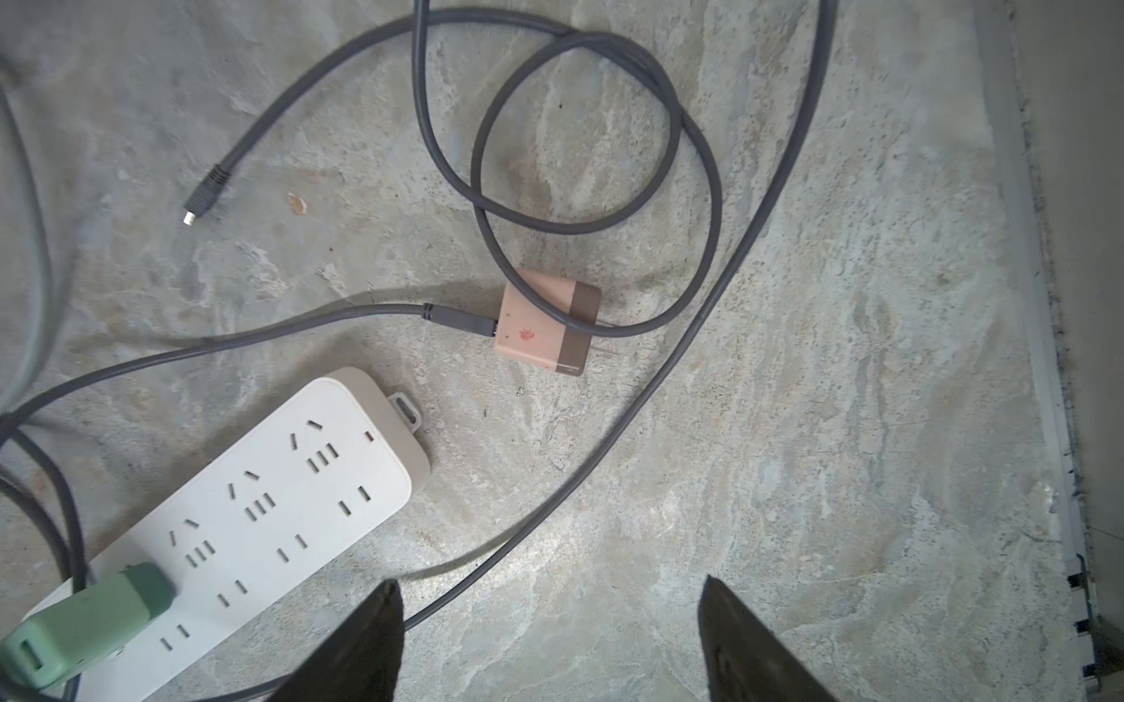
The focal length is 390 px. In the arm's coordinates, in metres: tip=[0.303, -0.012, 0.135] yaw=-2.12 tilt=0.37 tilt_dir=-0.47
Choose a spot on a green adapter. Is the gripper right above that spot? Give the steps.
Green adapter: at (88, 625)
Going straight down, the gripper lands at: (554, 447)
Gap right in the image ≈ -0.206 m
Gap up in the image ≈ -0.063 m
Image right, in the arm's axes = (cos(yaw), sin(yaw)) = (cos(-2.12), sin(-2.12)) = (-0.522, -0.853)
Image up, in the arm's axes = (-sin(yaw), cos(yaw)) = (0.853, -0.522)
Move = gap right × image right + gap up × image up = -0.206 × (-0.522, -0.853) + (-0.063) × (0.853, -0.522) = (0.054, 0.209) m
New position = tip + move = (0.303, -0.012) + (0.054, 0.209) = (0.357, 0.197) m
Length of the move = √(0.054² + 0.209²) = 0.216 m
Lined up (within 0.02 m)? 0.216 ≥ 0.02, so no
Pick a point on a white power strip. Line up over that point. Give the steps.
White power strip: at (329, 466)
Going straight down, the gripper lands at: (554, 447)
Gap right in the image ≈ -0.111 m
Gap up in the image ≈ -0.003 m
Image right, in the arm's axes = (cos(yaw), sin(yaw)) = (cos(-2.12), sin(-2.12)) = (-0.522, -0.853)
Image up, in the arm's axes = (-sin(yaw), cos(yaw)) = (0.853, -0.522)
Move = gap right × image right + gap up × image up = -0.111 × (-0.522, -0.853) + (-0.003) × (0.853, -0.522) = (0.055, 0.096) m
New position = tip + move = (0.303, -0.012) + (0.055, 0.096) = (0.358, 0.084) m
Length of the move = √(0.055² + 0.096²) = 0.111 m
Lined up before moving (within 0.02 m)? 0.111 ≥ 0.02, so no
